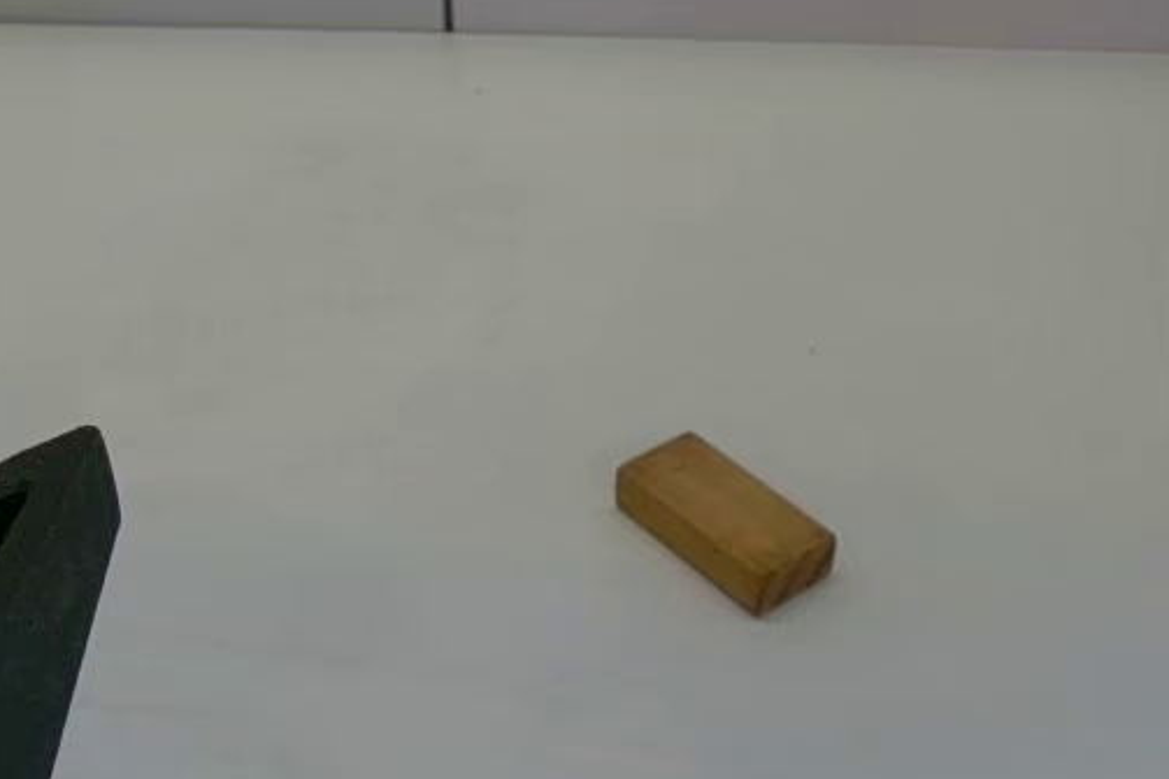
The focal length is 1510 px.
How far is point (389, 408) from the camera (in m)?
0.506
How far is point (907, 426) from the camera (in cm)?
49.9
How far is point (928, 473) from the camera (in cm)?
48.3
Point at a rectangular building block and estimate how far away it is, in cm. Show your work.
Position in the image: (728, 519)
Endpoints: (636, 457), (810, 588)
Size in pixels = √((810 - 636)² + (588 - 457)²) = 218 px
Physical size ≈ 6.6 cm
Depth = focal length · physical size / size in pixels = 1510 · 6.6 / 218 = 45.7 cm
